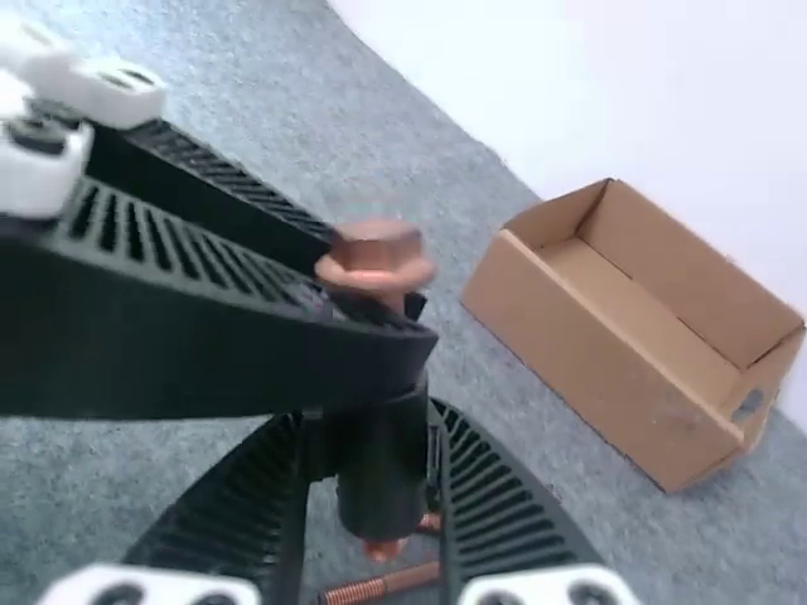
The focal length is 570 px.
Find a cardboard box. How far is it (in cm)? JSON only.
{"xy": [657, 339], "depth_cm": 45.6}
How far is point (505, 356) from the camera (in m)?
0.39
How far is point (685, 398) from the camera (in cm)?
31.1
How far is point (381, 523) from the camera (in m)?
0.12
